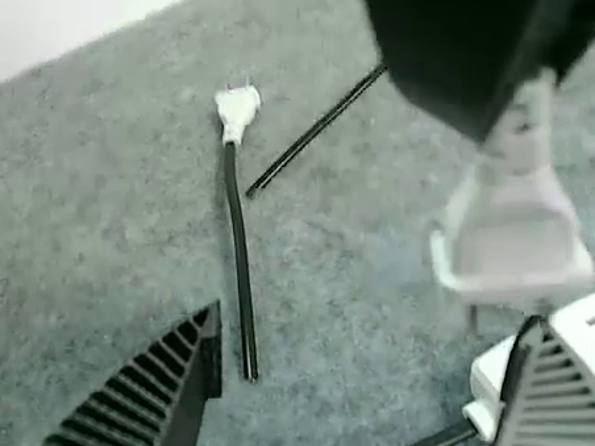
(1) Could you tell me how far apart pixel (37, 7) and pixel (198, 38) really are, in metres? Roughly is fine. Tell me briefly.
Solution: The straight-line distance between pixel (37, 7) and pixel (198, 38) is 0.11 metres.
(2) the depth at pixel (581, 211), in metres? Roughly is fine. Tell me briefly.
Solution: Measured from the camera, pixel (581, 211) is 0.24 metres away.
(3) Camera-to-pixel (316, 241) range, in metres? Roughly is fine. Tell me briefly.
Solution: In this image, the depth of pixel (316, 241) is roughly 0.25 metres.
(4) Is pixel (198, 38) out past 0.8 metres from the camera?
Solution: No
